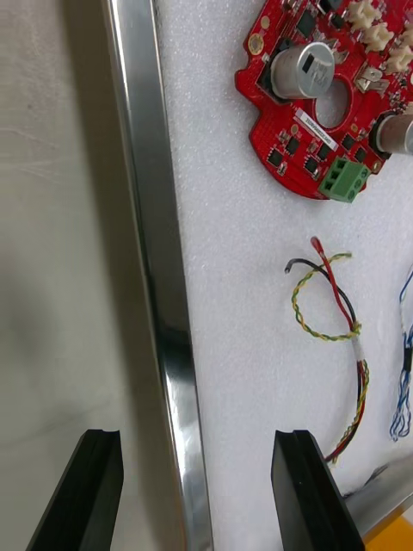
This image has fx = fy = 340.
**Question:** Determine whether the round red circuit board at (293, 142) is positioned at a distance of less than 0.3 m from the camera.
**Answer:** yes

**Question:** Which of the pale worktop at (60, 259) and pixel (167, 454) is at the greater distance from the camera?
**Answer:** pixel (167, 454)

**Question:** Give me the depth of pixel (367, 207).
**Answer:** roughly 0.18 m

**Question:** Give the depth of pixel (278, 398) relative to the camera.
**Answer:** roughly 0.19 m

